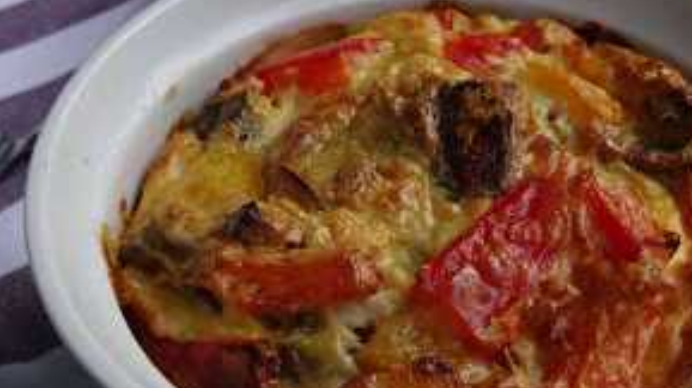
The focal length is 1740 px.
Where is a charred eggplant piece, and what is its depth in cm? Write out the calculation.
Position in the image: (475, 137)
Endpoints: (470, 80), (480, 192)
Span in the image = sqrt((480 - 470)**2 + (192 - 80)**2) = 112 px
Actual span ~ 1.5 cm
Depth = focal length * actual span / span in the image = 1740 * 1.5 / 112 = 23.3 cm
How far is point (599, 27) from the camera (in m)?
0.244
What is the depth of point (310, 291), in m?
0.211
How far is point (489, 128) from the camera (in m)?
0.223
